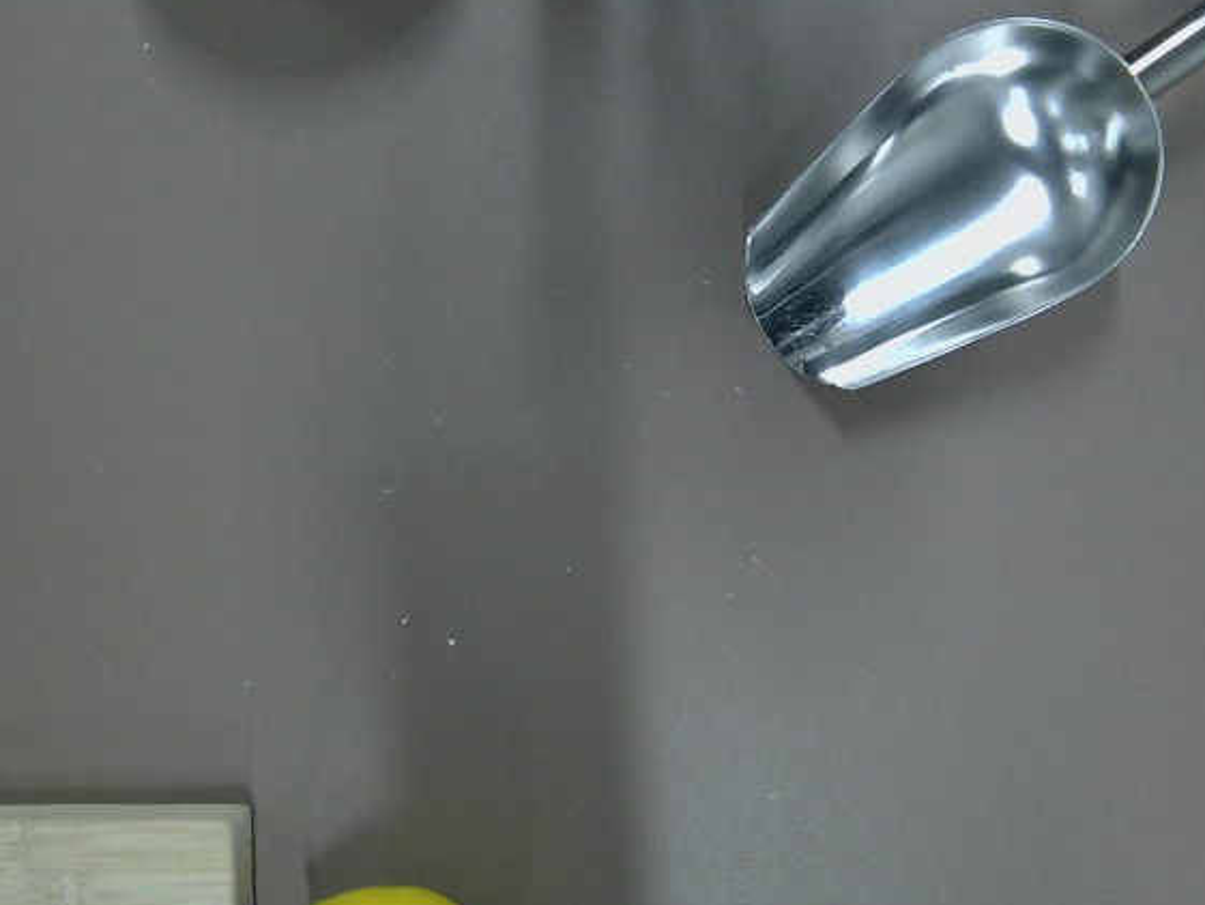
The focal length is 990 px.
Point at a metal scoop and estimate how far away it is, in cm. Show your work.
Position in the image: (991, 188)
Edges: (1020, 18), (1130, 249)
Apparent size = sqrt((1130 - 1020)**2 + (249 - 18)**2) = 256 px
Actual size ~ 8.8 cm
Distance = focal length * actual size / apparent size = 990 * 8.8 / 256 = 34.0 cm
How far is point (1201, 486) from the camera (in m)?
0.365
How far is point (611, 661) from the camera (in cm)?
37.0
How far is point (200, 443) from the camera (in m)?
0.380
